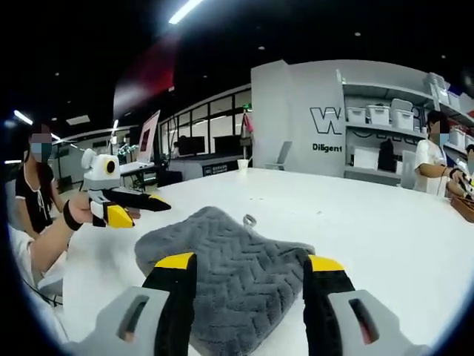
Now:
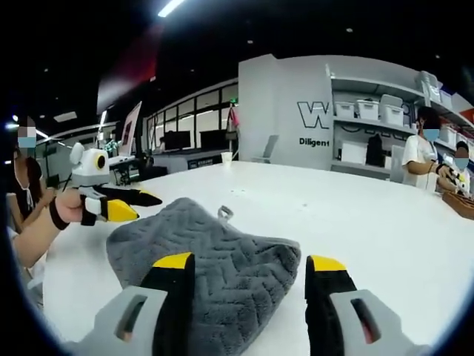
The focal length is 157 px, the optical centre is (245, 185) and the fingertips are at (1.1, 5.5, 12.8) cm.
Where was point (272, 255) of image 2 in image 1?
[292, 257]
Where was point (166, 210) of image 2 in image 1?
[194, 217]
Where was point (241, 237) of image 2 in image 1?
[265, 242]
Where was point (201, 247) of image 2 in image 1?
[232, 250]
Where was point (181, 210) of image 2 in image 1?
[210, 218]
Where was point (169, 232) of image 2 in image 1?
[202, 238]
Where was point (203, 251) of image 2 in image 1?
[233, 253]
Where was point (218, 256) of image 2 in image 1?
[247, 258]
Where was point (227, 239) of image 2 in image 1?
[253, 243]
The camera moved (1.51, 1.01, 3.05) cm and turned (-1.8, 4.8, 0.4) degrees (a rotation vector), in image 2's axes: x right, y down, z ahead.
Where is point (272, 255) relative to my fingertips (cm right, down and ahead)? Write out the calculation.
Match in image 1: (292, 257)
Lens distortion: too large to triangulate
Depth by eye ≈ 13.9 cm
Right of the camera ≈ 2.6 cm
Down from the camera ≈ 6.8 cm
From the fingertips = (right, down, depth) − fingertips = (2.6, 6.8, 13.9) − (1.1, 5.5, 12.8) = (1.5, 1.3, 1.1) cm
Between the fingers? maybe
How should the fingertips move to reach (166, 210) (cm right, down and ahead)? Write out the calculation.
Match in image 1: (194, 217)
Lens distortion: too large to triangulate
Depth by eye ≈ 23.5 cm
Right of the camera ≈ -13.2 cm
Down from the camera ≈ 4.1 cm
From the fingertips = (right, down, depth) − fingertips = (-13.2, 4.1, 23.5) − (1.1, 5.5, 12.8) = (-14.3, -1.4, 10.7) cm
Between the fingers? no
